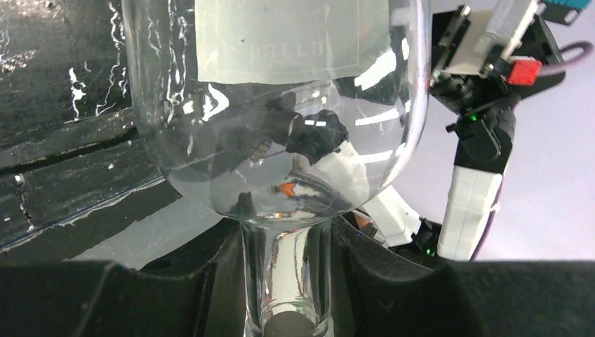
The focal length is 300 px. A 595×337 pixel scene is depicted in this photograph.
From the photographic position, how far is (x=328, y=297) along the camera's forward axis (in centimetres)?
11.0

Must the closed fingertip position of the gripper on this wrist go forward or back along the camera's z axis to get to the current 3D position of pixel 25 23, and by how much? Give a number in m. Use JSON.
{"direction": "forward", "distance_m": 0.045}

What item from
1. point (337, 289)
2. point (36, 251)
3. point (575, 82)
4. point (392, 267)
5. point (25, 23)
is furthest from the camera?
point (575, 82)

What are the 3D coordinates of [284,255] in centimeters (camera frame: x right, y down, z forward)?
(-0.3, 2.9, 10.4)

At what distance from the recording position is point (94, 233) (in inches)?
12.86

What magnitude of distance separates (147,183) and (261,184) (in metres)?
0.321

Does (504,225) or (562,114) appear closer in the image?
(562,114)

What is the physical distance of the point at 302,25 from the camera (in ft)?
0.249

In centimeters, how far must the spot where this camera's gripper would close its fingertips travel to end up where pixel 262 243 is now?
4.6

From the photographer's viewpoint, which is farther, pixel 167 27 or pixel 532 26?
pixel 532 26

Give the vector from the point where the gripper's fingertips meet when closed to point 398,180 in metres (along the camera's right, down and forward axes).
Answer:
(0.283, 0.005, 0.648)

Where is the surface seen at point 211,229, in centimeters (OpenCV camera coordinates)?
(-2.8, 2.0, 10.4)

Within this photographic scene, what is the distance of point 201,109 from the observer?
0.082 meters

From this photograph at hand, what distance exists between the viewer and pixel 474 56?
25.8 centimetres

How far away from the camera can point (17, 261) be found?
0.265 meters

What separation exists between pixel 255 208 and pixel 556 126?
72.8 cm

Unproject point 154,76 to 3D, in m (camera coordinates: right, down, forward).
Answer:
(-0.039, -0.027, 0.085)

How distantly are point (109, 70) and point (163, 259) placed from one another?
9.56 inches

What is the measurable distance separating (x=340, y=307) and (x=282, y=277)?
0.085 feet

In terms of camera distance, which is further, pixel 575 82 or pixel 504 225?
pixel 504 225

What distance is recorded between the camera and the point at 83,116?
10.10 inches

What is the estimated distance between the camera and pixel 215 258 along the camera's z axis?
0.079 m

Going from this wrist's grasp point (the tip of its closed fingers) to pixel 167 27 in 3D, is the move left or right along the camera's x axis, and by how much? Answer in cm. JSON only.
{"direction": "left", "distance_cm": 3.0}

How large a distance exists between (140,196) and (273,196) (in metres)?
0.325

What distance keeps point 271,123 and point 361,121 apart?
2.6 centimetres

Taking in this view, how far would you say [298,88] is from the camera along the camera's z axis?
0.260 ft

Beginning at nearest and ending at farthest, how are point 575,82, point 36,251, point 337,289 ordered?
1. point 337,289
2. point 36,251
3. point 575,82
